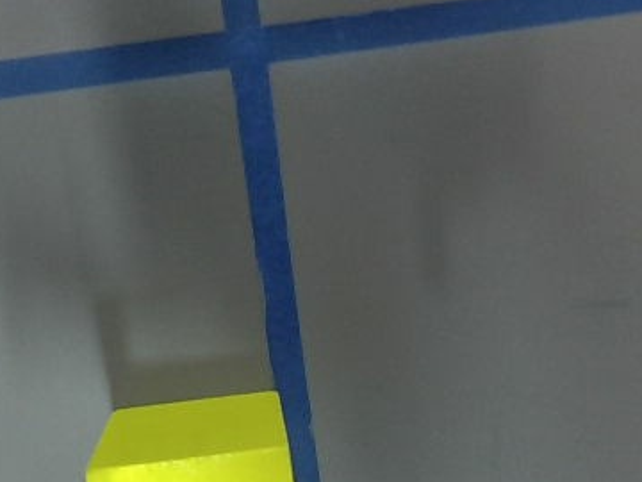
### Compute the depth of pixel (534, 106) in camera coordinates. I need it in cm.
24.1 cm.

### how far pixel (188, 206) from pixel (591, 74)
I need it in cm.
11.8 cm.

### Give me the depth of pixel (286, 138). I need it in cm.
23.4 cm.

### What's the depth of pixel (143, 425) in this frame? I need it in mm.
220 mm.

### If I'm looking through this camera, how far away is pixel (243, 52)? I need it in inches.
9.1 in.

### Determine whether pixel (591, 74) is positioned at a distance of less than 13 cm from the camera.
No.

